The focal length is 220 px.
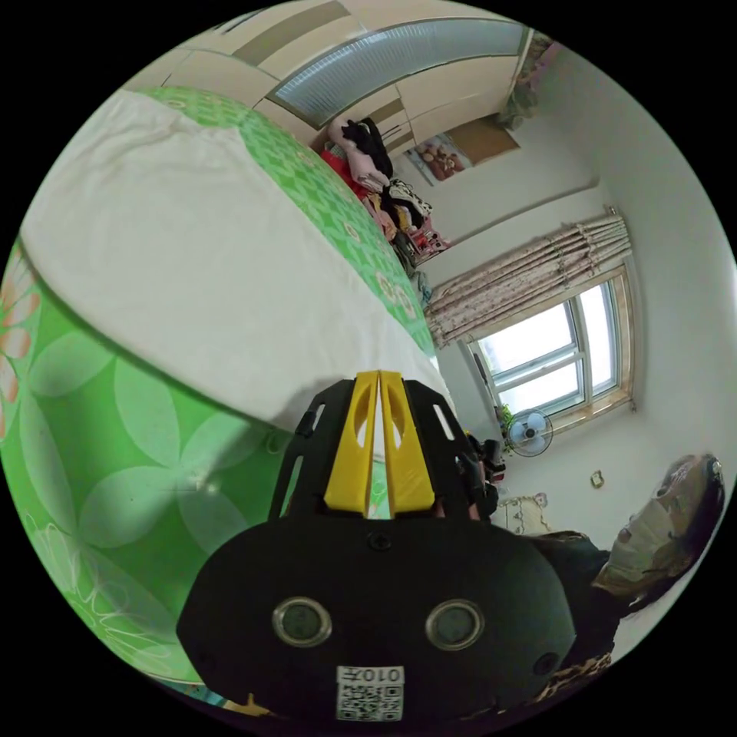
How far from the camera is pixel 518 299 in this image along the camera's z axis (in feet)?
5.779

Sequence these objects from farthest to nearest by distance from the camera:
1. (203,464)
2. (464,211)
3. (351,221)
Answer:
(464,211), (351,221), (203,464)

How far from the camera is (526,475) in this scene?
2.526 m

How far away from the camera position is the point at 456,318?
6.617 ft

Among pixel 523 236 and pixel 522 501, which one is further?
pixel 522 501

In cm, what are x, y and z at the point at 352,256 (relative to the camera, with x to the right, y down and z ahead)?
(-3.9, -25.5, 41.7)

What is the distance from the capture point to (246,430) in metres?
0.133

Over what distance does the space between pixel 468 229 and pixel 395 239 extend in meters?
0.816

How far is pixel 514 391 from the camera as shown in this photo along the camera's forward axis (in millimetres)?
2694

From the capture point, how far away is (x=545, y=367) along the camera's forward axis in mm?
2405

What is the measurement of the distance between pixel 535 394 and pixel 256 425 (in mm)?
3542

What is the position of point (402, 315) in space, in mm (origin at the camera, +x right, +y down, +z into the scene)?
(82, -156, 544)

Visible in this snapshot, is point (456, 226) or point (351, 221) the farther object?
point (456, 226)

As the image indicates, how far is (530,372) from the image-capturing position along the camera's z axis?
251.9cm

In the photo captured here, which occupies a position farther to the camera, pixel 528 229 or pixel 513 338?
pixel 513 338

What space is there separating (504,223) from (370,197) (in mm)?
1329

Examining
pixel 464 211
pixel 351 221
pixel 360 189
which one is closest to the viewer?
pixel 351 221

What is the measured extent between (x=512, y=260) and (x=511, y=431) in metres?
1.938

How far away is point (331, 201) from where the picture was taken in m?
0.460

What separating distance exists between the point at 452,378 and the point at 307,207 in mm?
2508

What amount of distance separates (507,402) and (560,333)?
4.091 ft

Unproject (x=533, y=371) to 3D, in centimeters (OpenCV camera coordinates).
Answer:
(225.3, -5.4, 249.9)

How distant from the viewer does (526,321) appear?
2272 mm
